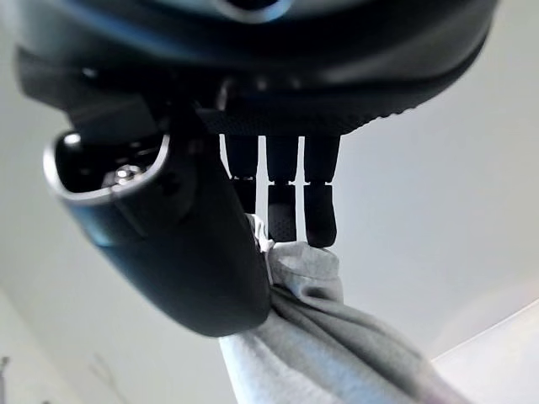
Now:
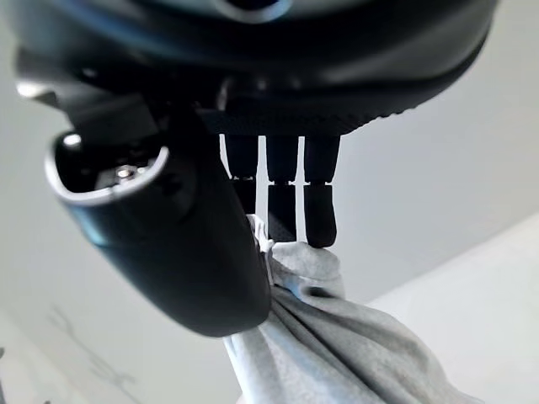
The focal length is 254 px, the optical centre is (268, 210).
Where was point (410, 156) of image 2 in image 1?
[467, 183]
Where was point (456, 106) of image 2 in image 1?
[515, 125]
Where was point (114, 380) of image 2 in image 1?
out of view
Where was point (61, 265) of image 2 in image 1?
[103, 314]
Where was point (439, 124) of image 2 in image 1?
[496, 146]
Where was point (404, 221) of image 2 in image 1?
[470, 257]
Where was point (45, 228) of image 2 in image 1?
[91, 277]
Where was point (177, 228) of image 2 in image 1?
on the gripper
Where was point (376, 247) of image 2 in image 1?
[439, 288]
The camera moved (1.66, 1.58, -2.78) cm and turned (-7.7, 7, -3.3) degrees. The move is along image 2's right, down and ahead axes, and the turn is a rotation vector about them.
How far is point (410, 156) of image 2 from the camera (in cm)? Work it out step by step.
Same point in image 1: (467, 183)
Lens distortion: small
Without the rotation = (467, 183) rotated by (7.7, -7, 3.3) degrees = (426, 162)
Parallax in x = 426 - 410 = 16 px
Pixels from centre = 426 - 268 = 158 px
Depth = (focal length × move right - pixels from centre × move ahead) / parallax = (254 × 1.66 - 158 × (-2.78)) / 16 = (421.64 - (-439.24)) / 16 = 860.88 / 16 = 53.8 cm
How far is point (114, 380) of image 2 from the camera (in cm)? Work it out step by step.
Same point in image 1: out of view, so can't triangulate
Depth ≈ 90.0 cm
